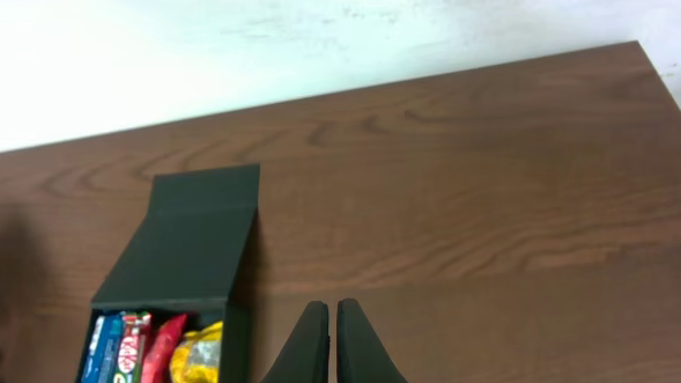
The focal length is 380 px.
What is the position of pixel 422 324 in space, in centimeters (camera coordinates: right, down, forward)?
(10.7, 17.4, 49.3)

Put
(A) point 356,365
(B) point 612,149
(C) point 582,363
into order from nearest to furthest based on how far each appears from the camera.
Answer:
(A) point 356,365 < (C) point 582,363 < (B) point 612,149

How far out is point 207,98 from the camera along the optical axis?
27.28 inches

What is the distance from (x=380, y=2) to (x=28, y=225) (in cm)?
72.8

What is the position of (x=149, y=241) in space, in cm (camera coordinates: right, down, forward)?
(-29.8, 7.8, 57.3)

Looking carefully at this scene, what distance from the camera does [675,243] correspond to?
48.9 centimetres

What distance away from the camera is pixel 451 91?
646 mm

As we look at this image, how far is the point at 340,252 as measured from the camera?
1.813ft

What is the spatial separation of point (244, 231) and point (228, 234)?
0.03 metres

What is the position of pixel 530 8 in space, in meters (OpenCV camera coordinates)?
(0.291, -0.281, 0.581)

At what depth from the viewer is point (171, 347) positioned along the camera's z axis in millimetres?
484

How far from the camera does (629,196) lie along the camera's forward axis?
524 mm

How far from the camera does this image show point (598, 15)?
598 millimetres

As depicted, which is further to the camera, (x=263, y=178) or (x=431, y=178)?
(x=263, y=178)

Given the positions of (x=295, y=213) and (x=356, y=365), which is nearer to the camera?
(x=356, y=365)

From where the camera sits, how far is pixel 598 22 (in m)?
0.61

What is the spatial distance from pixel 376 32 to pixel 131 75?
0.43 meters

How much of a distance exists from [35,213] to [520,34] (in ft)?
3.00

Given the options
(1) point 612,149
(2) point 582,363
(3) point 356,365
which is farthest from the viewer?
(1) point 612,149

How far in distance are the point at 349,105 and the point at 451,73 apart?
0.19m

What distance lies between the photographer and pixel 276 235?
0.58m

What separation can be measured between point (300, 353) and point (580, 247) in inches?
21.60
